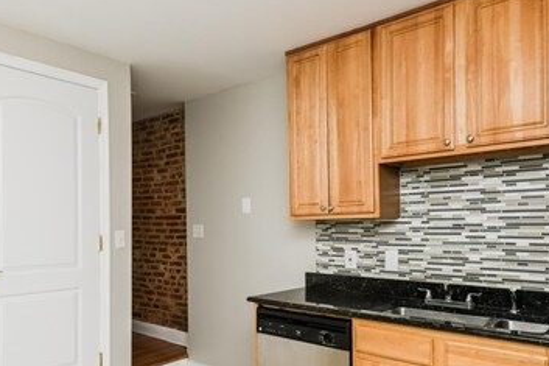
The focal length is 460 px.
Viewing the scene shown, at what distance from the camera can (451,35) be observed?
2.45 metres

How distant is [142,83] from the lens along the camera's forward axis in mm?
3633

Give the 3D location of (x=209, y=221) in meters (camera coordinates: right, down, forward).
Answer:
(-0.58, 0.35, 3.98)

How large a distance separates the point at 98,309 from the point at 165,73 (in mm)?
1756

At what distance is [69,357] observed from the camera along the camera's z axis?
8.74 feet

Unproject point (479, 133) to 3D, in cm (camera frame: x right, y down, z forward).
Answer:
(97, -23, 234)

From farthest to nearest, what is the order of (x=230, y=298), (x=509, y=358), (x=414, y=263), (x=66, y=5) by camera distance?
1. (x=230, y=298)
2. (x=414, y=263)
3. (x=66, y=5)
4. (x=509, y=358)

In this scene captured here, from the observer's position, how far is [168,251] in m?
4.40

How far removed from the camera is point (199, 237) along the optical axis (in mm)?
4054

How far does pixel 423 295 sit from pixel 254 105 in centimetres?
191

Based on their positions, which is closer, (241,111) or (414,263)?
(414,263)

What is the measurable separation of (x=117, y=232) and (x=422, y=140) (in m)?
1.97

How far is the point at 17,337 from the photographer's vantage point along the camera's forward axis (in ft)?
7.99

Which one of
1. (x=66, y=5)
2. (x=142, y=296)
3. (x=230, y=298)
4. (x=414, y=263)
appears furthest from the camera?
(x=142, y=296)

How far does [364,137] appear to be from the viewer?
271cm

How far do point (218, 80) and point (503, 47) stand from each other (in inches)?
78.5

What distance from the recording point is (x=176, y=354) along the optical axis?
3948 millimetres

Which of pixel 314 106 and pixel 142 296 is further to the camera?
pixel 142 296

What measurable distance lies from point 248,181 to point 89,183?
4.19 ft

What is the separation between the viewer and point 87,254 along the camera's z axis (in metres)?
2.83

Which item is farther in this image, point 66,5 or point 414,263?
point 414,263

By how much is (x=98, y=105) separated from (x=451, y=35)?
2108 mm

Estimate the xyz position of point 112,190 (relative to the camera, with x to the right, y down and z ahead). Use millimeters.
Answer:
(-1090, 56, 3006)
